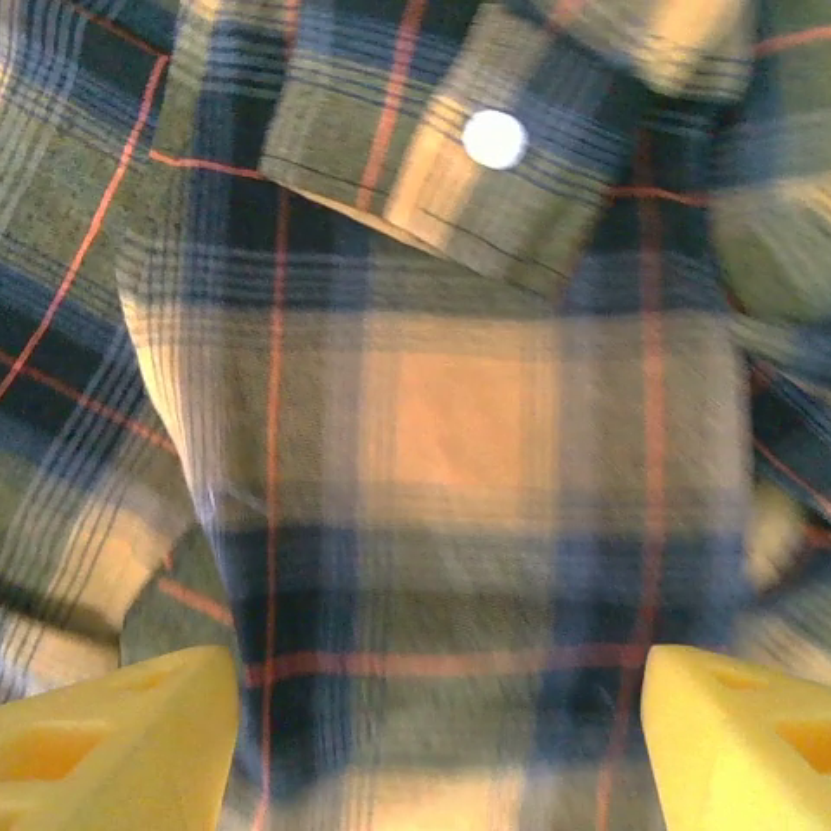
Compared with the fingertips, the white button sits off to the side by 1.4 cm to the right.
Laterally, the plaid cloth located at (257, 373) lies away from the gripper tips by 4.8 cm to the left.
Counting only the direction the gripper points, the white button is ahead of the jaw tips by 10.7 cm.
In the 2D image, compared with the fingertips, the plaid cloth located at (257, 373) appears higher.
